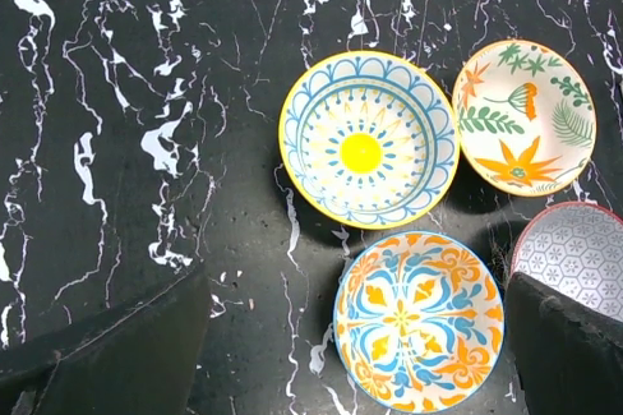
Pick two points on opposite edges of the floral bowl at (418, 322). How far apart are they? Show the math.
Actual size ≈ 11.9 cm
Opposite edges: (418, 231), (418, 411)
Apparent size = 411 − 231 = 180 px
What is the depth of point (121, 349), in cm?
9.4
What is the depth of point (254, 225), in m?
0.373
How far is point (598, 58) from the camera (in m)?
0.466
